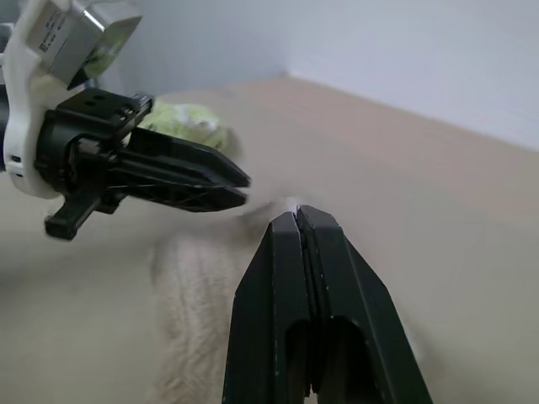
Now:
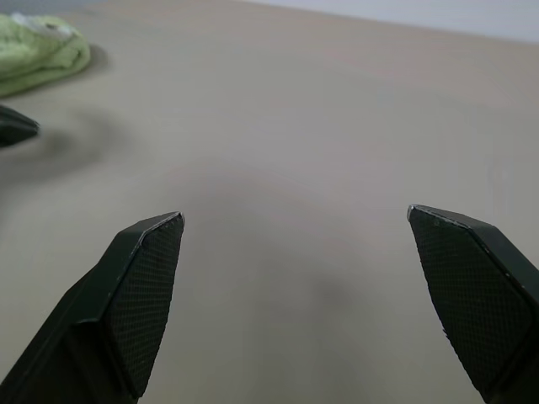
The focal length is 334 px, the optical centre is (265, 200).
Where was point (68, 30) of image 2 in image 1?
[214, 126]
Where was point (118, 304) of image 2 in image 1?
on the gripper
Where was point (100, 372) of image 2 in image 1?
on the gripper
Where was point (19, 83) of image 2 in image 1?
hidden
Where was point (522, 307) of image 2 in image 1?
on the gripper
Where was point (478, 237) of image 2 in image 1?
on the gripper
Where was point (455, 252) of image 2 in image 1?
on the gripper
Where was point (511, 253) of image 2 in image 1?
on the gripper
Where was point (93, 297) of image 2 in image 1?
on the gripper
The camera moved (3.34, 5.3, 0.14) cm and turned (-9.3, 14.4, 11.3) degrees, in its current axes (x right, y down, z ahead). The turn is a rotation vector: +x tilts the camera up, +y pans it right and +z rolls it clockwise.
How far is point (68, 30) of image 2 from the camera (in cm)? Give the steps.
In image 1: (214, 126)
Lens distortion: small
With the camera's turn undone = (214, 126) rotated by (9.3, -14.4, -11.3) degrees = (96, 80)
Disparity in y = 80 - 30 = 50 px
Pixels from centre = 80 - 200 = -120 px
Depth = (focal length · move down - pixels from centre · move ahead) / disparity = (334 · 5.3 - (-120) · 0.14) / 50 = (1770.2 - (-16.8)) / 50 = 1787 / 50 = 35.7 cm
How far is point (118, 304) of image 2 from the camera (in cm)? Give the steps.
In image 1: it moves with the camera, so can't triangulate
Estimated depth ≈ 6.1 cm
